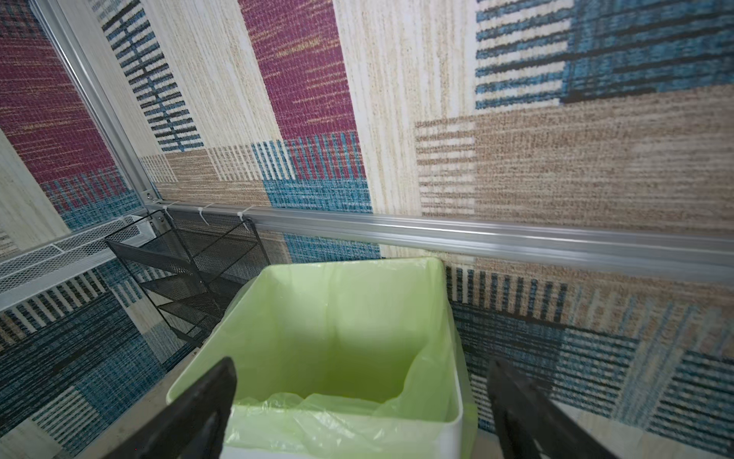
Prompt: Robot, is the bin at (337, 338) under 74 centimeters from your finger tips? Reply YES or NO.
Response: YES

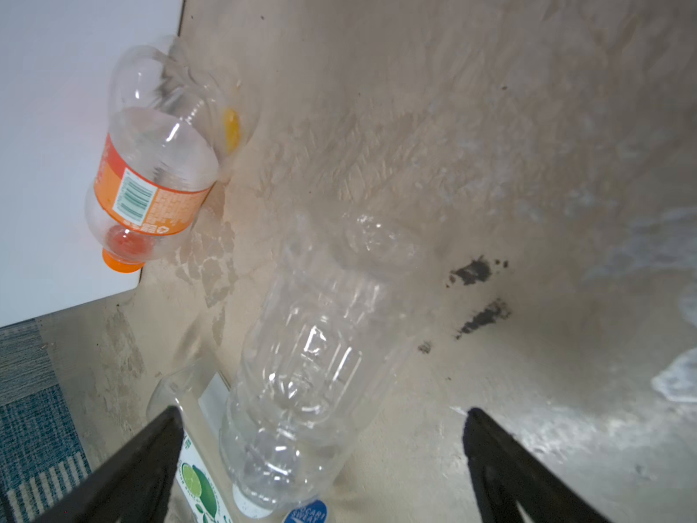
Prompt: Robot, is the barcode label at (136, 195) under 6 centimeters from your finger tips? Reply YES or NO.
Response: NO

